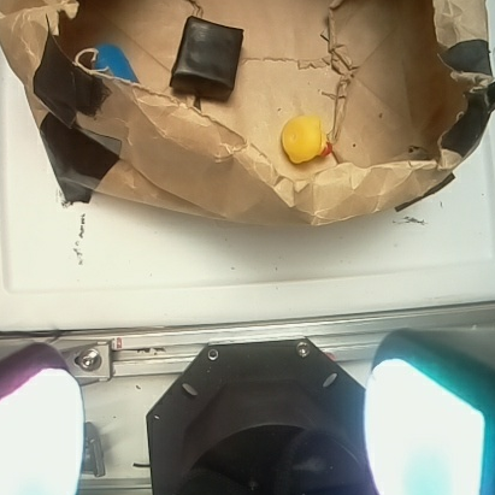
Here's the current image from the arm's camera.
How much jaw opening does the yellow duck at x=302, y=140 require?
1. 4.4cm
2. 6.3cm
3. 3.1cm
3. 3.1cm
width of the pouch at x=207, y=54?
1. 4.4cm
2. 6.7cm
1. 4.4cm
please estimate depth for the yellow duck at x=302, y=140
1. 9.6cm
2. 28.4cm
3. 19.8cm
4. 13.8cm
2. 28.4cm
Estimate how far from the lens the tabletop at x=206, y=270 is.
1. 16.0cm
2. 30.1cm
2. 30.1cm
